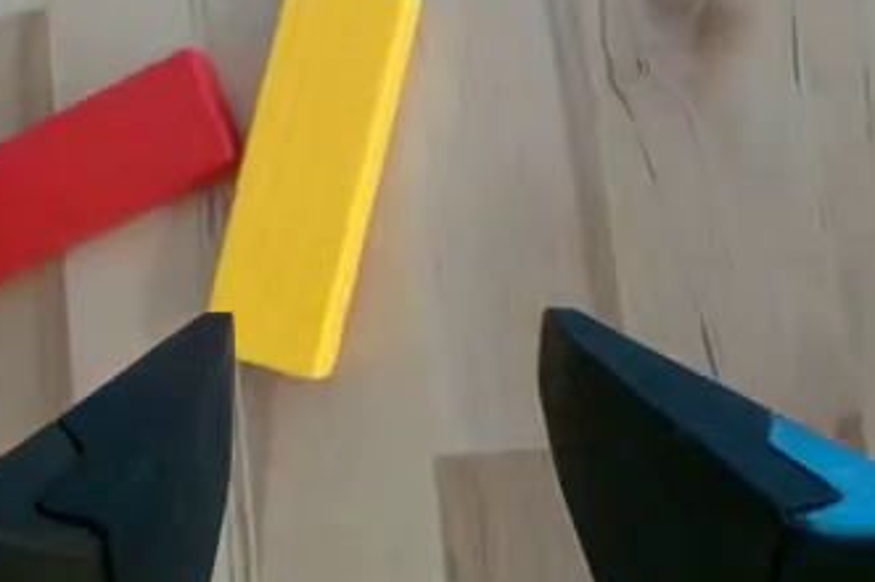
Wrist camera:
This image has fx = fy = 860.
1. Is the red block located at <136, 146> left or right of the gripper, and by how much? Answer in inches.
left: 2.1 inches
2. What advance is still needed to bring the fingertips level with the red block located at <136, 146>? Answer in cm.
approximately 9.8 centimeters
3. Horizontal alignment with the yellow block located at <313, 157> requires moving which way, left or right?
left
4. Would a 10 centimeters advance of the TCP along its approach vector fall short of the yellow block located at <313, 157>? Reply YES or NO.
NO
